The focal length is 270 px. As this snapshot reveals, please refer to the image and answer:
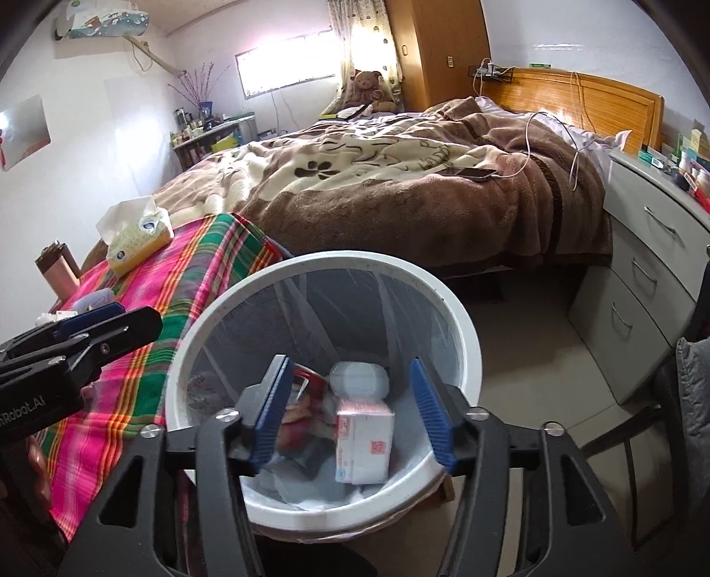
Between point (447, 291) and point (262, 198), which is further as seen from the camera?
point (262, 198)

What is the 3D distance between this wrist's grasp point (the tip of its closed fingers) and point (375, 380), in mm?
141

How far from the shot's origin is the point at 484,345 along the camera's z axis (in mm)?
713

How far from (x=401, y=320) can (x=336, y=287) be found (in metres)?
0.076

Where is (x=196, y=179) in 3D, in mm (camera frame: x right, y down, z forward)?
(-661, -503, 983)

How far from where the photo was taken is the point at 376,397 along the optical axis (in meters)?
0.249

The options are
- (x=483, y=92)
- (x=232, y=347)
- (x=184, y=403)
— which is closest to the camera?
(x=184, y=403)

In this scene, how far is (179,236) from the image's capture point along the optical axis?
0.420m

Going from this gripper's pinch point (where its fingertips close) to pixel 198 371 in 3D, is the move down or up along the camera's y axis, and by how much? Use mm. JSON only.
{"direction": "down", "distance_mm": 31}

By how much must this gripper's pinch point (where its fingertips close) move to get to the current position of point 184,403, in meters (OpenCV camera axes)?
(-0.129, 0.049, 0.045)

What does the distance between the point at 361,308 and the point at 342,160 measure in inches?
22.94

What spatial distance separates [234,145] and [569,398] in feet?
8.744

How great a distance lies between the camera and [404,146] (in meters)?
0.695

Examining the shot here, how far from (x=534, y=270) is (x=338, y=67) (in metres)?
2.489

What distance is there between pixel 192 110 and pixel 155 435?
3.025 meters

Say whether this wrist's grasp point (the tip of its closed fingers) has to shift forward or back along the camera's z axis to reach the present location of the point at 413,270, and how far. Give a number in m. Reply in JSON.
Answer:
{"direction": "forward", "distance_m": 0.097}

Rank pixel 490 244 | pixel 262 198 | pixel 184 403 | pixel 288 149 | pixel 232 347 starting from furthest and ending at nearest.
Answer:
pixel 288 149 → pixel 262 198 → pixel 490 244 → pixel 232 347 → pixel 184 403

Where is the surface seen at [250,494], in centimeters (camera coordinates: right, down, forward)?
(-6.1, 12.5, 13.0)

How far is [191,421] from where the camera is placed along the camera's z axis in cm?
16.9

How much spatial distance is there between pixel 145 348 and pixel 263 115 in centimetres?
270.8

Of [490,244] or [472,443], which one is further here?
[490,244]

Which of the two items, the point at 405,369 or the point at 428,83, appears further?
the point at 428,83

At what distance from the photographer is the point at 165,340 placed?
0.222 meters

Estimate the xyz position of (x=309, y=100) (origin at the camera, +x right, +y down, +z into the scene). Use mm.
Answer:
(-365, -1838, 2100)

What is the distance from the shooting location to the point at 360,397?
0.248 meters

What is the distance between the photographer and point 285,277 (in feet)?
0.901

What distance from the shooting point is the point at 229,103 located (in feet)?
6.581
